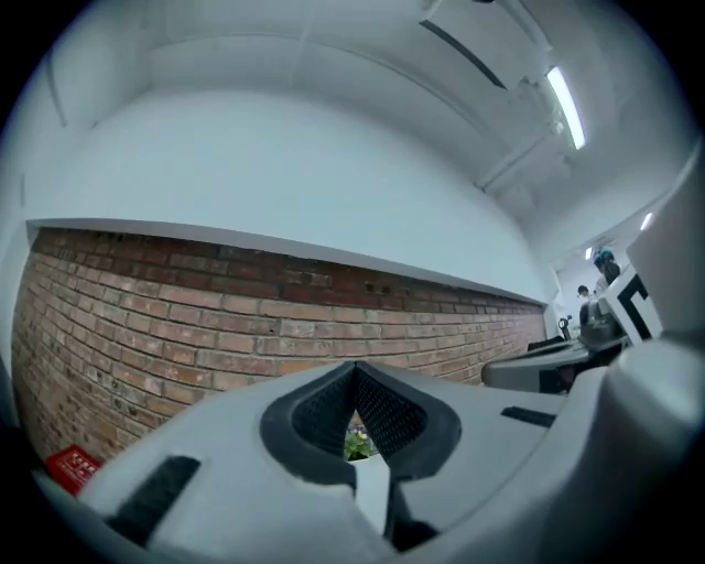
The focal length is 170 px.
Input: distance camera the spot at pixel (250, 154)
Answer in cm. Roughly is fine.
Output: 51
Input: distance camera the spot at pixel (307, 367)
Answer in cm. Roughly is fine.
Output: 47
Input: distance camera the spot at pixel (342, 306)
Answer in cm. Roughly is fine.
Output: 59
Input: distance camera the spot at pixel (391, 209)
Answer in cm. Roughly is fine.
Output: 68
Input: distance camera the spot at pixel (432, 134)
Answer in cm. Roughly is fine.
Output: 142
Input: distance camera the spot at pixel (228, 378)
Answer in cm. Roughly is fine.
Output: 37
Input: What's the depth of the spot at pixel (497, 311) in this frame in cm? Roughly is fine.
Output: 103
